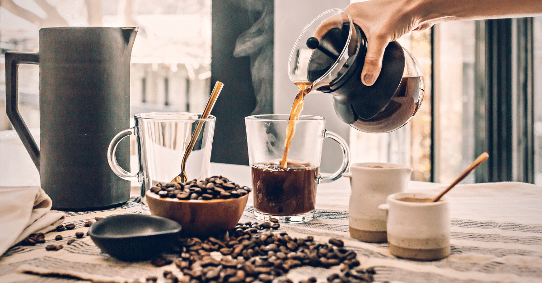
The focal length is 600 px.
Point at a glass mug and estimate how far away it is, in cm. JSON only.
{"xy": [298, 170], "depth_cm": 59.4}
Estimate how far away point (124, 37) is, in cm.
65.4
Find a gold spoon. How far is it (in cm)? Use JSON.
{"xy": [196, 132], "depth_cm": 60.5}
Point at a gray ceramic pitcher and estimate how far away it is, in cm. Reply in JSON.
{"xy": [77, 113], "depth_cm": 62.9}
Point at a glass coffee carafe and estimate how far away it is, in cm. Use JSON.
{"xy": [346, 71], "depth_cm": 56.0}
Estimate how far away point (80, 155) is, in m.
0.628
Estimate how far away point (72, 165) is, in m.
0.626
